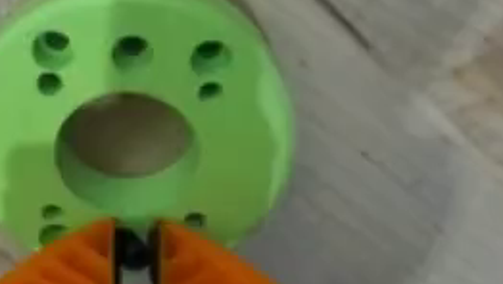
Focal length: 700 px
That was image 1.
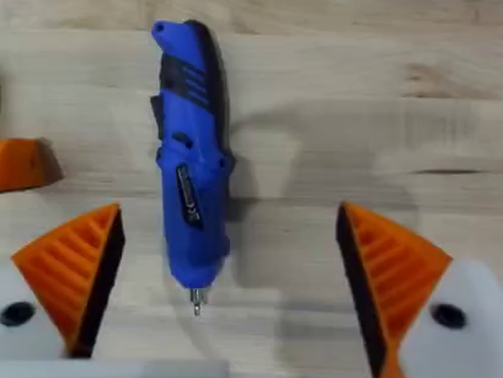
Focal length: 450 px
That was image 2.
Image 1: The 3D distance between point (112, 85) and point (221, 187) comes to 0.04 m.
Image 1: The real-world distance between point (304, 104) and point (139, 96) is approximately 0.05 m.
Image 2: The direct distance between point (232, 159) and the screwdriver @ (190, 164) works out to 0.04 m.
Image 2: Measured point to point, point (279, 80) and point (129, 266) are 0.20 m apart.
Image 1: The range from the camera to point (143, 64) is 0.17 m.
